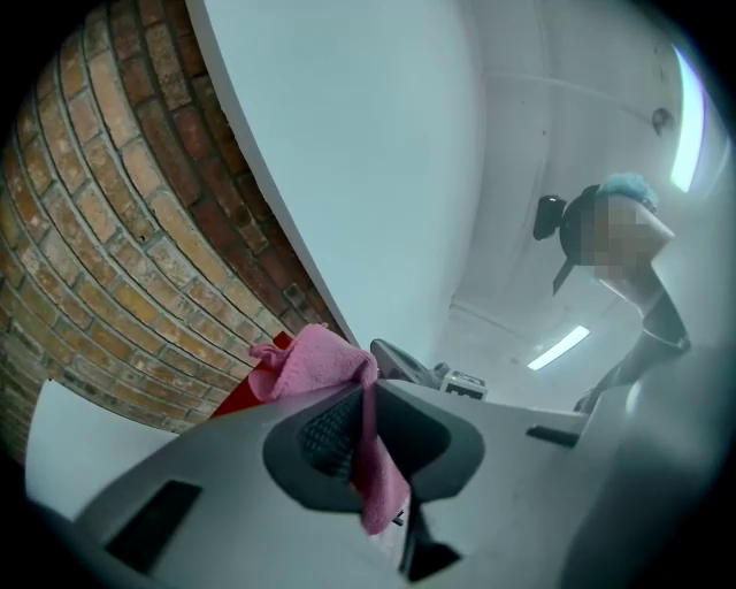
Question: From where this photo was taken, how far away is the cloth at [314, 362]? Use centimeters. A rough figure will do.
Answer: It's about 10 cm away.

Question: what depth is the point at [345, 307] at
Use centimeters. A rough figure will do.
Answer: It's roughly 50 cm from the lens.

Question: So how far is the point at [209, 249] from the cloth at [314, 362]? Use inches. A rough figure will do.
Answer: That's roughly 15 in.

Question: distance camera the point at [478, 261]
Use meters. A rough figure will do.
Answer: 1.90 m or so.

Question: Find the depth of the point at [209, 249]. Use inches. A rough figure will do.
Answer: Estimated at 11 in.

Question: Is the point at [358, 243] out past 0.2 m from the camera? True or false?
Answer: True

